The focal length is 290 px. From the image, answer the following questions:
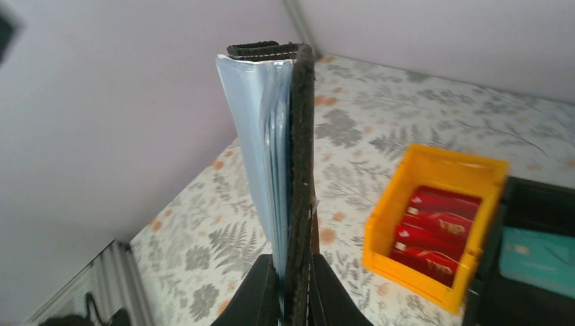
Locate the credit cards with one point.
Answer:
(266,142)

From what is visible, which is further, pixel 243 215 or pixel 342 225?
pixel 243 215

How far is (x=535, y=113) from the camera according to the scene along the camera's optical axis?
441 millimetres

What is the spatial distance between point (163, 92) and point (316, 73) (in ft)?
1.257

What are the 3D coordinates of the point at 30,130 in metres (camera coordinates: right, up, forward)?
(-0.483, 0.065, 0.540)

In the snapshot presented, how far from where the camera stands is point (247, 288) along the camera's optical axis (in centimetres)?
6.8

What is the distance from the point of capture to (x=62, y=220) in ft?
2.083

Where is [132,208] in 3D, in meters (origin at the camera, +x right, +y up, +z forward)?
(-0.387, -0.105, 0.717)

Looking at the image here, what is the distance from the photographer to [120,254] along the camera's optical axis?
0.690 meters

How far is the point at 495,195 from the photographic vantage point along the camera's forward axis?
322mm

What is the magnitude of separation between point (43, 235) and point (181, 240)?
30.4 centimetres

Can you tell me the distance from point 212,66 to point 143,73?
15.4 centimetres

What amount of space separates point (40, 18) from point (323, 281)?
65.6 centimetres

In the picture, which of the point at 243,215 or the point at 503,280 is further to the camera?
the point at 243,215

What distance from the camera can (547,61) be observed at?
40.9 cm

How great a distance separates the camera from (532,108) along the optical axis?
446mm

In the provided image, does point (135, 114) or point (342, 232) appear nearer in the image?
point (342, 232)

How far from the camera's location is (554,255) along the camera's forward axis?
31.6 centimetres
